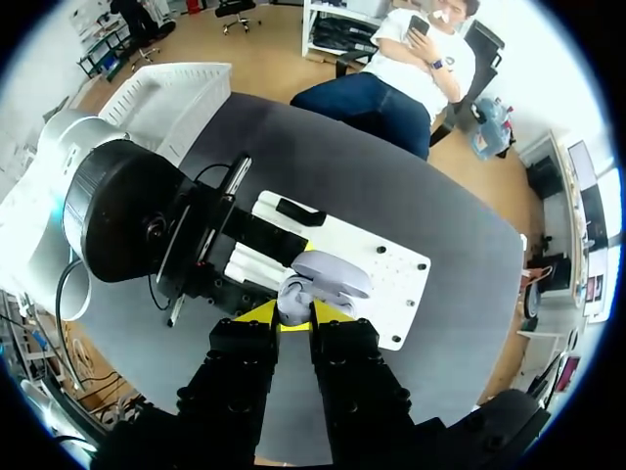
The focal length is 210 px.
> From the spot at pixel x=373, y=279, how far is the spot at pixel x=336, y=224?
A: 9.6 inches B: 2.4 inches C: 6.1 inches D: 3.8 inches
D
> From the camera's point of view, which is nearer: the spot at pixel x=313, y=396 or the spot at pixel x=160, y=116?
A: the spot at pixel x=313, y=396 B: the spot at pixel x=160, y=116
A
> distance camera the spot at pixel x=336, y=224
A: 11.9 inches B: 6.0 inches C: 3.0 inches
A
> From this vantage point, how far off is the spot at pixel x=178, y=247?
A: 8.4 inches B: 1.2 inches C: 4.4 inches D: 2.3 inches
C
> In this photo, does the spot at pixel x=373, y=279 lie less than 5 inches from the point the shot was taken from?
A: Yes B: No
B
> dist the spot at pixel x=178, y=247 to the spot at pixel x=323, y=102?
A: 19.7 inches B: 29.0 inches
B
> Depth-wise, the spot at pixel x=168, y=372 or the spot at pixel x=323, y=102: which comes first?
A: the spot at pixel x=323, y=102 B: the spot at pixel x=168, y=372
B
